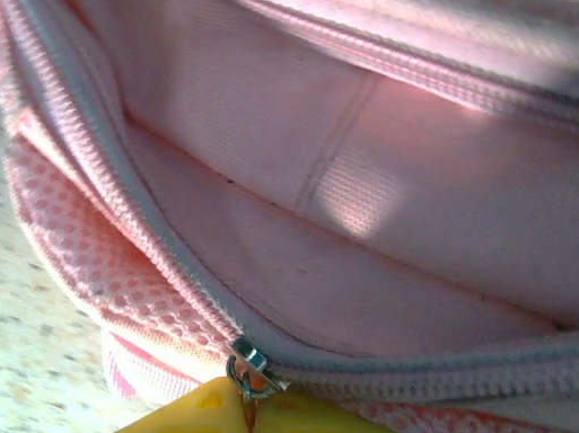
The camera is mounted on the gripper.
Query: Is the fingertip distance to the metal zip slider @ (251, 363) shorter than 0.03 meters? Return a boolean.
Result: true
